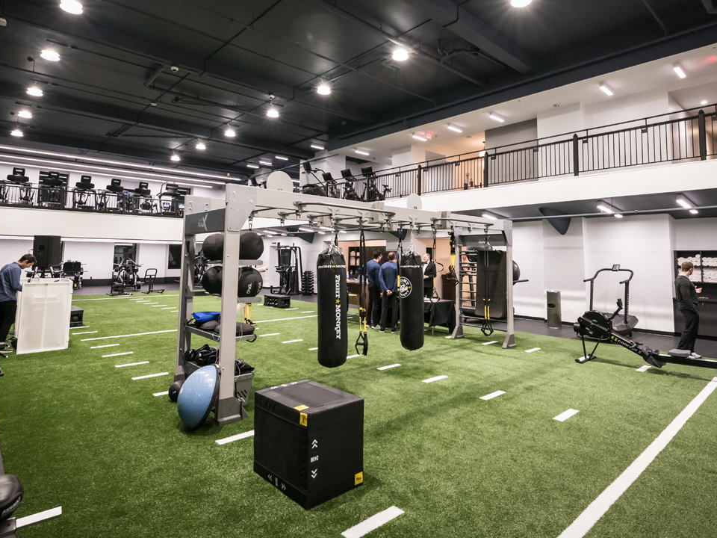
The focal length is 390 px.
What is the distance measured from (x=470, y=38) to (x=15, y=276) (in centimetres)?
919

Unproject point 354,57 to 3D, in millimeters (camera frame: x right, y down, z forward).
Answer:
(-82, -4983, 9322)

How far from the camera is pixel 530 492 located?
267 cm

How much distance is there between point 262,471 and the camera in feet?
9.34

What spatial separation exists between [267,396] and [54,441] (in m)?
2.09

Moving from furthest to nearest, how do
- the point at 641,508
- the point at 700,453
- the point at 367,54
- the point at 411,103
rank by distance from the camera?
the point at 411,103 > the point at 367,54 > the point at 700,453 > the point at 641,508

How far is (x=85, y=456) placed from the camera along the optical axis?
10.3ft

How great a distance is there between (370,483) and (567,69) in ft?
32.8

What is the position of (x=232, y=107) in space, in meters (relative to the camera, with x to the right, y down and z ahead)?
(-3.83, -4.93, 12.15)

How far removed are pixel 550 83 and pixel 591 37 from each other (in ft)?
3.75

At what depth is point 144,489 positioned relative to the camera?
269 centimetres

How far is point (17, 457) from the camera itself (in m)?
3.12

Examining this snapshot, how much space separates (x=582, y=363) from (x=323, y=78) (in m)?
8.98

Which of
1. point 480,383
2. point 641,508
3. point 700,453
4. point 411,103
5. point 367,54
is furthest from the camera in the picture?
point 411,103

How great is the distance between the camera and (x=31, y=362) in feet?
19.2

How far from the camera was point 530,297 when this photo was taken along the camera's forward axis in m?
11.1

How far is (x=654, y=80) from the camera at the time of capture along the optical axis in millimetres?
8787

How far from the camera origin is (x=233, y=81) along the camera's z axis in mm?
10187

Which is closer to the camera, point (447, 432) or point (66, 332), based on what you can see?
point (447, 432)

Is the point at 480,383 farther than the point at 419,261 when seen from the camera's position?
Yes

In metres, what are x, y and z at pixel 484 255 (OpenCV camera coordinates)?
(2.48, -0.26, 7.70)

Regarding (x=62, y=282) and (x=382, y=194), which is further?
(x=382, y=194)

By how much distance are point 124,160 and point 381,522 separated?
19822mm
